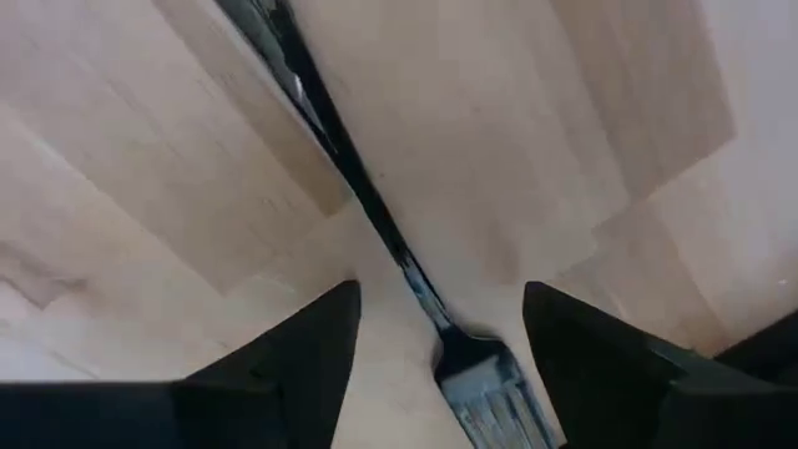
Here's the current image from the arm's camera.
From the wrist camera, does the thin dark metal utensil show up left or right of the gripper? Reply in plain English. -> That's right.
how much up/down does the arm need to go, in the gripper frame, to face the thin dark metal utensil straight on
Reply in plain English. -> 3.4cm down.
